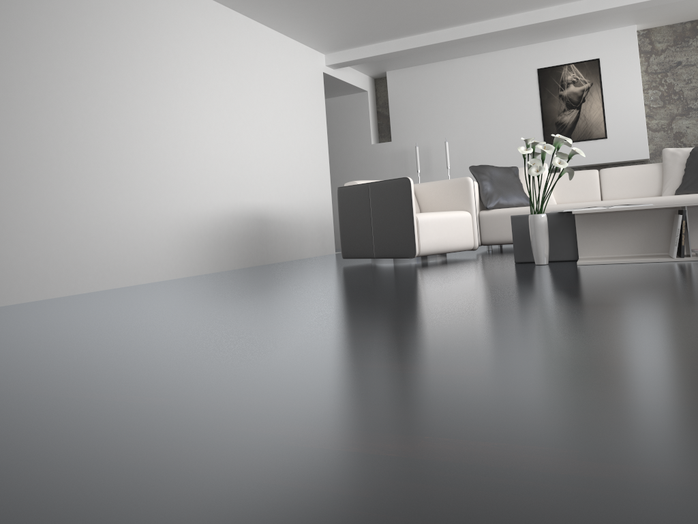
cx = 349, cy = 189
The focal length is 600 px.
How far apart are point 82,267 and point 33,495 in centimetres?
351

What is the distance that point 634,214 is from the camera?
3.64m

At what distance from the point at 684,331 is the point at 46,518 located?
4.66 ft

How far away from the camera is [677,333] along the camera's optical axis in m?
1.48

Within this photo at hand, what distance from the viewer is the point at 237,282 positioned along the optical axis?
3.98 meters

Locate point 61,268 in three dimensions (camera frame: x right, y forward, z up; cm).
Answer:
(-185, 386, -50)

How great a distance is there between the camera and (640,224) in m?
3.62

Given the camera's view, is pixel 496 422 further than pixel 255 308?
No

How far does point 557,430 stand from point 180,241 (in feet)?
14.3

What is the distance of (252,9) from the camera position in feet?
19.3

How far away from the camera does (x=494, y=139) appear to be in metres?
7.96

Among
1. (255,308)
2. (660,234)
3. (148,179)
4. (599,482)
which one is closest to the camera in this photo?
(599,482)

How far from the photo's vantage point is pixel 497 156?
26.0 ft

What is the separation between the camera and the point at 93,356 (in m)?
1.72

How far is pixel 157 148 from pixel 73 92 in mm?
831

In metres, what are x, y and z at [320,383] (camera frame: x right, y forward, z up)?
(-0.06, 1.25, -0.40)

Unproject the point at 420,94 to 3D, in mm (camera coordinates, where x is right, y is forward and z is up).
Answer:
(1000, 8422, 1338)

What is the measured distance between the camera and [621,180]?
222 inches

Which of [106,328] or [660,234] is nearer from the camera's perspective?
[106,328]

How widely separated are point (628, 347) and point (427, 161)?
7.04 meters

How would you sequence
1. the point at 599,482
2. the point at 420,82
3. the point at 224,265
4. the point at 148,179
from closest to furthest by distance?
the point at 599,482 < the point at 148,179 < the point at 224,265 < the point at 420,82

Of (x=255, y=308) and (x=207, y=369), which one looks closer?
(x=207, y=369)

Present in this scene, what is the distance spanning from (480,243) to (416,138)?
3123mm
